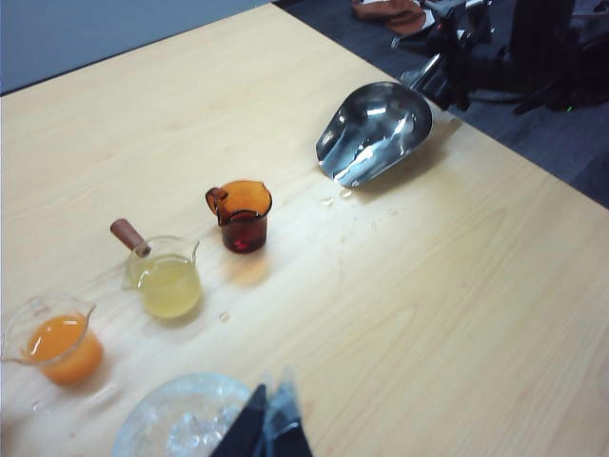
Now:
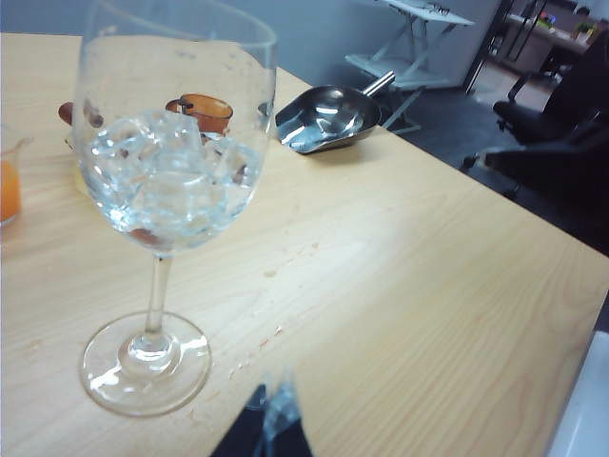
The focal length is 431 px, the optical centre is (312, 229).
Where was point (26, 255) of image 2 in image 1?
[116, 403]
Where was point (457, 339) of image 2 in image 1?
[497, 432]
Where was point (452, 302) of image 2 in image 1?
[498, 380]
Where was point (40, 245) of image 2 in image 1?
[125, 387]
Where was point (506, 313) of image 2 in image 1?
[555, 385]
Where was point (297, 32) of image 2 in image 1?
out of view
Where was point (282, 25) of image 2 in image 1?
out of view
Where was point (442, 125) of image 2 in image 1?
out of view
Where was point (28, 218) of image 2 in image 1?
[110, 355]
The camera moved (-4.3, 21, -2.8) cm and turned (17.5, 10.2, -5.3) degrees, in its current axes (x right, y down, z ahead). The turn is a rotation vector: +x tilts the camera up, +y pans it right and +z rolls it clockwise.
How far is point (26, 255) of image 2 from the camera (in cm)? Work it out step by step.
Match in image 1: (116, 403)
Lens distortion: small
Without the rotation = (116, 403) rotated by (-17.5, -10.2, 5.3) degrees = (-71, 590)
Shift in y = 590 - 255 = 335 px
Pixels from centre = 590 - 229 = 361 px
Depth = (focal length × move down - pixels from centre × move ahead) / shift = (431 × 21 - 361 × (-2.8)) / 335 = (9051 - (-1010.8)) / 335 = 10061.8 / 335 = 30.0 cm
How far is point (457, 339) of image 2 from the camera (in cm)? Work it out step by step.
Match in image 1: (497, 432)
Lens distortion: small
Without the rotation = (497, 432) rotated by (-17.5, -10.2, 5.3) degrees = (413, 623)
Shift in y = 623 - 339 = 284 px
Pixels from centre = 623 - 229 = 394 px
Depth = (focal length × move down - pixels from centre × move ahead) / shift = (431 × 21 - 394 × (-2.8)) / 284 = (9051 - (-1103.2)) / 284 = 10154.2 / 284 = 35.8 cm
